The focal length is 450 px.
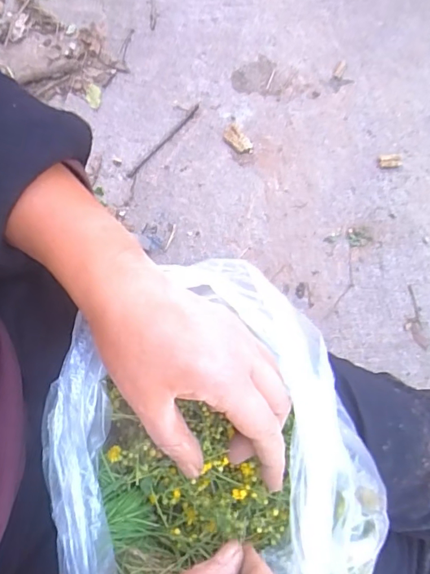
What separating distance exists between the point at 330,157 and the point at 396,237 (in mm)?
190

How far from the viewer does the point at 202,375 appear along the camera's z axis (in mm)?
232

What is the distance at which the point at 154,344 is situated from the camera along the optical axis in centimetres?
23.2

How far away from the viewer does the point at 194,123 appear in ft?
2.804

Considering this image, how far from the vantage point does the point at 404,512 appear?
0.366m

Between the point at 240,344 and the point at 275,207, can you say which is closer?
the point at 240,344

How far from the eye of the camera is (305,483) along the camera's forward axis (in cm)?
26.3

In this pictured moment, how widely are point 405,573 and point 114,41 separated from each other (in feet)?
3.280

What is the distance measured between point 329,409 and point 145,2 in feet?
3.339

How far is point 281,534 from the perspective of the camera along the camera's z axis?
0.913ft

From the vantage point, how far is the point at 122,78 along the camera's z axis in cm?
90.1

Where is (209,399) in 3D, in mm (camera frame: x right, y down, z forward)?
(-3, 60, 239)

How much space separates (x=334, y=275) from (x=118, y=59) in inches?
24.29

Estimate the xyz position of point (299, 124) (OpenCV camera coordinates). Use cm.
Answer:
(16.0, -30.9, 85.8)

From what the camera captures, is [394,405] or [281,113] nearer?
[394,405]

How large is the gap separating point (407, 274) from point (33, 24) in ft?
2.973

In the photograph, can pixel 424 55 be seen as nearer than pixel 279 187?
No

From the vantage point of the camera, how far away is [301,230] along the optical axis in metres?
0.766

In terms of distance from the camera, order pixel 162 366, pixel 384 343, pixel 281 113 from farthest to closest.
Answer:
pixel 281 113 → pixel 384 343 → pixel 162 366

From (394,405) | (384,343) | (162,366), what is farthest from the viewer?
(384,343)

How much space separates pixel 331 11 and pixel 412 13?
17.8 cm

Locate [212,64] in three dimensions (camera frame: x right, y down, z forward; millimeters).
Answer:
(-5, -450, 916)

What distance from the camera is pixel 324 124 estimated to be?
0.855 m
